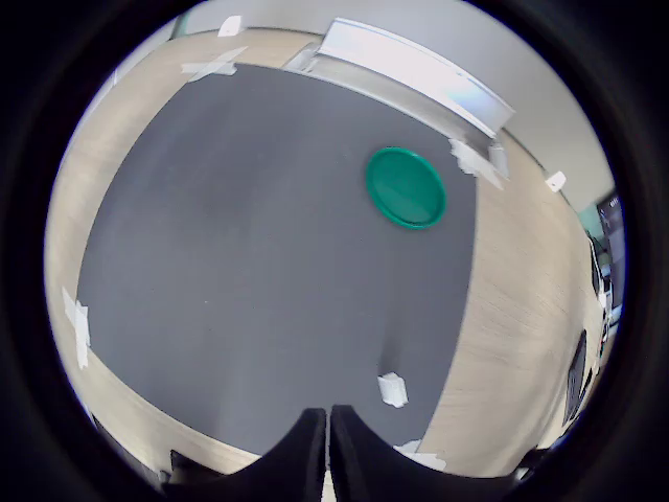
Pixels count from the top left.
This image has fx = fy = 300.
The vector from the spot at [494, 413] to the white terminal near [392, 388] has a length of 0.18 meters.
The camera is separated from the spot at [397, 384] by 0.20 meters.
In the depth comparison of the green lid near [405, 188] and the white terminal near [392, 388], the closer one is the white terminal.
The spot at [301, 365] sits 0.21 meters from the camera.
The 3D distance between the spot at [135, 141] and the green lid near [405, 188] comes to 0.30 meters.
